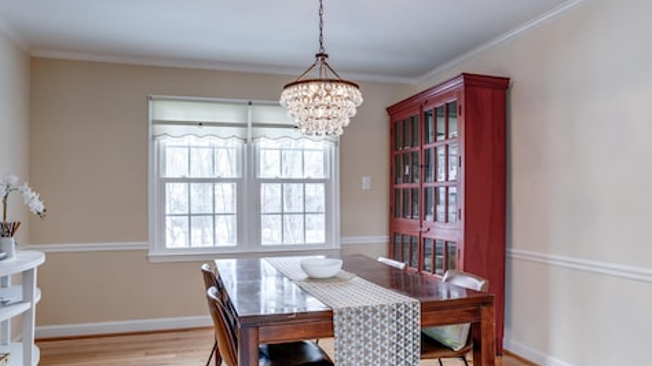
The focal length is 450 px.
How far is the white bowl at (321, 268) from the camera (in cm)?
240.4
